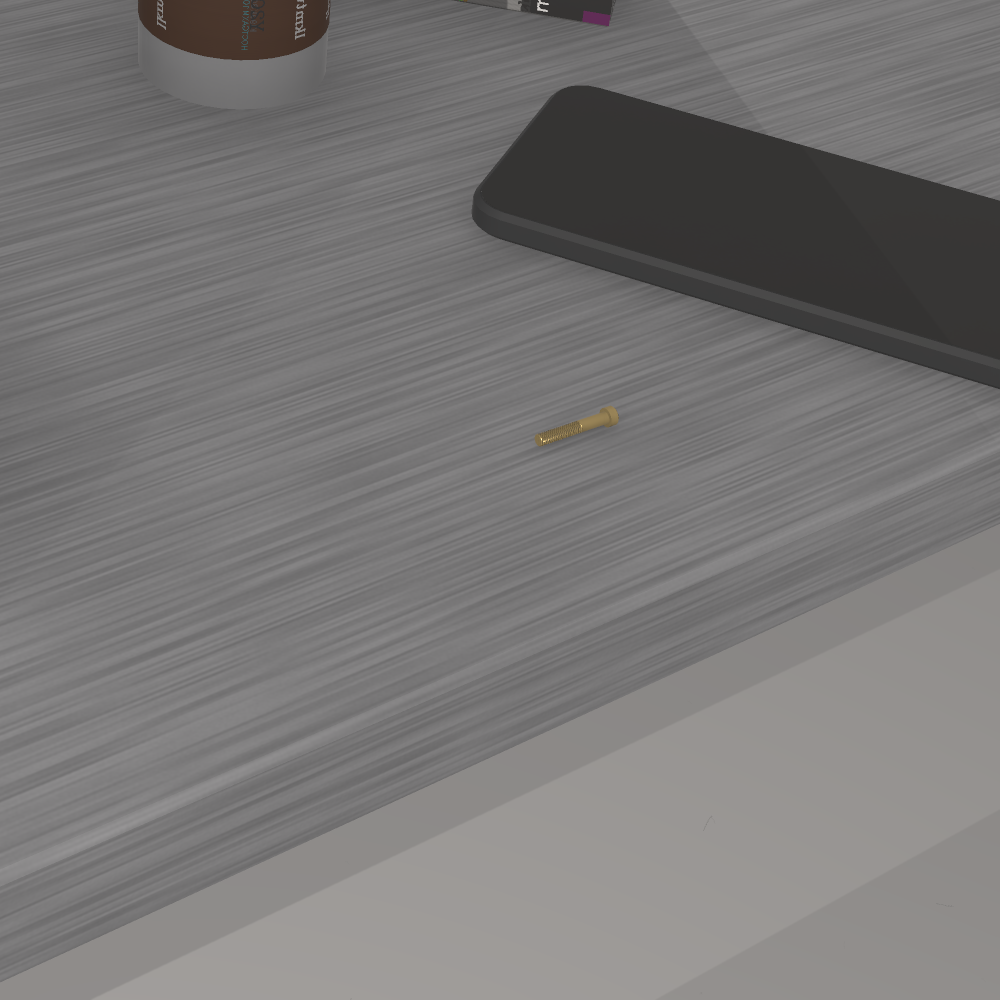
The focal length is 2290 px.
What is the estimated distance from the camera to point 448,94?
64.1 cm

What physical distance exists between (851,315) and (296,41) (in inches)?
6.73

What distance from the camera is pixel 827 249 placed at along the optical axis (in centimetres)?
58.3

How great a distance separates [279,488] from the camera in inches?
19.63

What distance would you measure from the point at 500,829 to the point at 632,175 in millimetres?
1091

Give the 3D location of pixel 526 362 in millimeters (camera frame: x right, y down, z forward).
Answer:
(6, -33, 545)

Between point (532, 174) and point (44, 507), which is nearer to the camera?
point (44, 507)

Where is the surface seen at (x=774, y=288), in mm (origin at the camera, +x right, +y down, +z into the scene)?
(68, -52, 566)

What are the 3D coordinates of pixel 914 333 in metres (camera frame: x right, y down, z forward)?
(0.101, -0.041, 0.557)

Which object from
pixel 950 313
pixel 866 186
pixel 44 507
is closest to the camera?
pixel 44 507

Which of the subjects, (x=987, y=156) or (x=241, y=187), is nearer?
(x=241, y=187)

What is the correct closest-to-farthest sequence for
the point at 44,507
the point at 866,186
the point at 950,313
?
the point at 44,507 → the point at 950,313 → the point at 866,186

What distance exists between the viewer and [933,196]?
0.609 m

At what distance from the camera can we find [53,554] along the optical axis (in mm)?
474

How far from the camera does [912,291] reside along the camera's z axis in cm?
57.2

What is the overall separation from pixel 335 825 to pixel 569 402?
4.93 inches

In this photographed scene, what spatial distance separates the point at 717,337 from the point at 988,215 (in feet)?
0.308

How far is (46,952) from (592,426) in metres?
0.176

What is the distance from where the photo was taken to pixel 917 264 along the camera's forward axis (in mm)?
582

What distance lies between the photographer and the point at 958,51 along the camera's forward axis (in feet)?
2.279

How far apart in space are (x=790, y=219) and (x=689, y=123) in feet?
0.167

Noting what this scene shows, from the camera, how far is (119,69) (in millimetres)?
633
